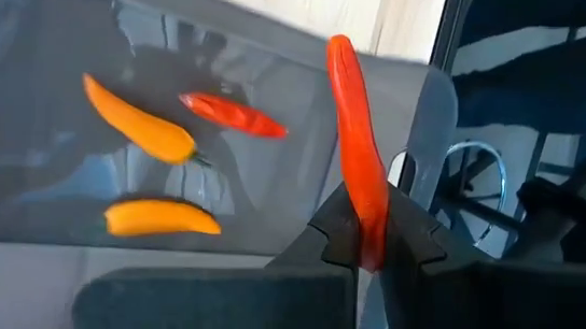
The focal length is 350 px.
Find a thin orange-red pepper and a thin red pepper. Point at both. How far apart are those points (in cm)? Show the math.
Thin orange-red pepper: pixel (361, 161), depth ≈ 8.6 cm
Thin red pepper: pixel (227, 113), depth ≈ 18.5 cm
Gap across the image ≈ 6.6 cm
Depth gap = 18.5 − 8.6 = 9.9 cm
Distance = √(gap across the image² + depth gap²) = √(6.6² + 9.9²) = 11.9 cm
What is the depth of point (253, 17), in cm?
18.7
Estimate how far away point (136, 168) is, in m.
0.177
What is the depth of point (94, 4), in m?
0.155
